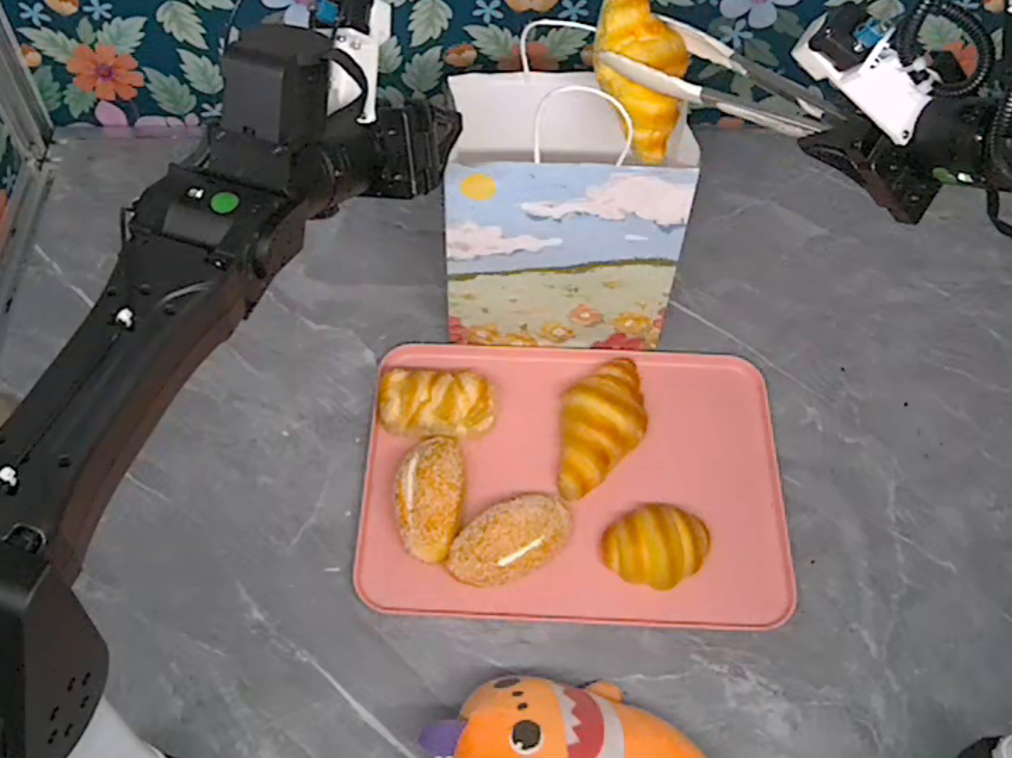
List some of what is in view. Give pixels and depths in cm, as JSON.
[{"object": "sugared cream fake bun", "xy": [505, 541], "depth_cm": 86.6}, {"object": "upright sugared fake bun", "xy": [431, 468], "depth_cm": 90.2}, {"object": "braided glazed fake bread", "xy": [419, 401], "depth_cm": 96.0}]
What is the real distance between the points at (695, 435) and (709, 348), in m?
0.112
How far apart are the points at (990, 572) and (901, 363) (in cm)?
21.5
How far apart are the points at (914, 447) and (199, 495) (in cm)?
67.4
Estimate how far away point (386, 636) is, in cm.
86.9
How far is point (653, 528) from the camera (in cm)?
87.3
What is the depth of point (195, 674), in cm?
85.5
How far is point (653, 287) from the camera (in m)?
0.961
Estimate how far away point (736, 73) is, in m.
0.790
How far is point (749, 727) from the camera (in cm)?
82.4
